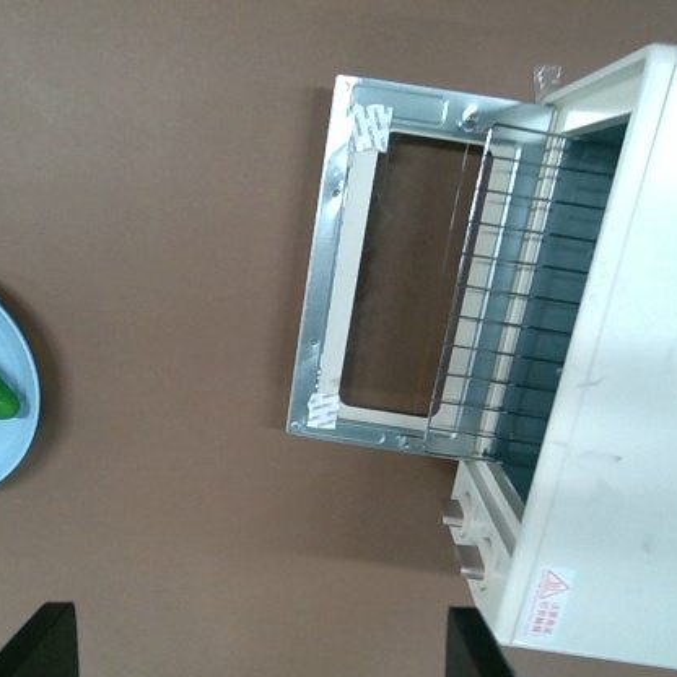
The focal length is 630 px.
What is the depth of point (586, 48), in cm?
48.6
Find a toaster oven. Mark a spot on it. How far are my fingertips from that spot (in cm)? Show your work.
Where the fingertips would meet: pixel (273, 607), depth ≈ 15.5 cm
Toaster oven: pixel (568, 288), depth ≈ 49.6 cm
Ahead = object depth − fingertip depth = 49.6 − 15.5 = 34.1 cm
Right of the fingertips ≈ 21.2 cm
Down from the fingertips ≈ -13.5 cm
Total distance = √(ahead² + right² + down²) = √(34.1² + 21.2² + (-13.5)²) = 42.4 cm
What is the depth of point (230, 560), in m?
0.625
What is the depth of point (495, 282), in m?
0.508
